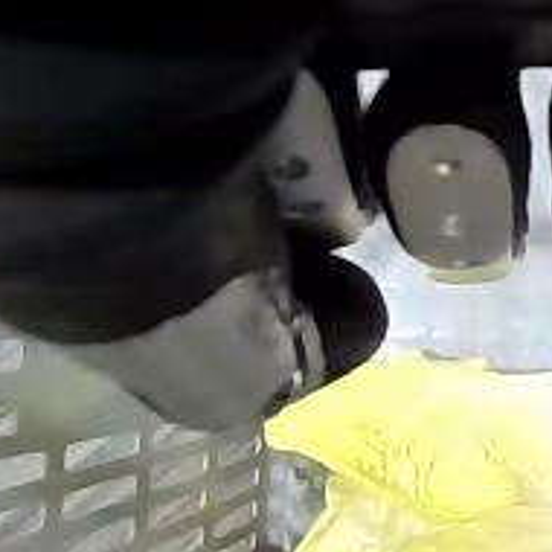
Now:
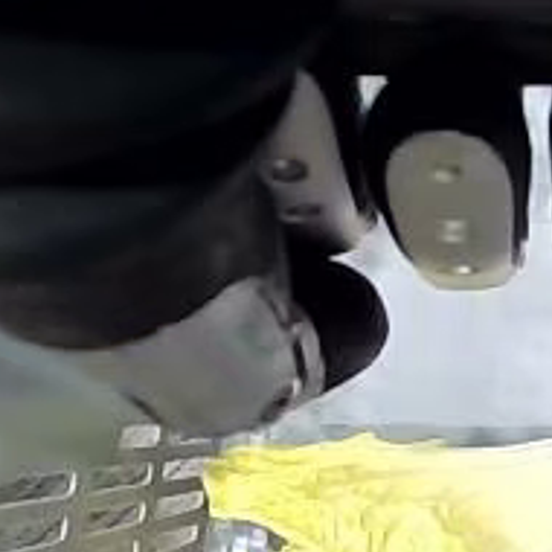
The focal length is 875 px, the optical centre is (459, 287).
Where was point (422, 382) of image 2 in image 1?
hidden
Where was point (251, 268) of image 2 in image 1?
on the gripper
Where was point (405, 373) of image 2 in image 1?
hidden
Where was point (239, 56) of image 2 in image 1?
on the gripper
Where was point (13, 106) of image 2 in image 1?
on the gripper
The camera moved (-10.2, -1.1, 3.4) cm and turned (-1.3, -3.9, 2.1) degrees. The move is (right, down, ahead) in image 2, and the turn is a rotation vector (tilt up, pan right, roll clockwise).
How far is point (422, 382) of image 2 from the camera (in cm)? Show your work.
Same point in image 1: hidden, so can't triangulate
Depth by eye ≈ 37.3 cm
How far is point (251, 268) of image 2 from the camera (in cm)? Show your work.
Same point in image 1: it moves with the camera, so can't triangulate
Depth by eye ≈ 8.2 cm
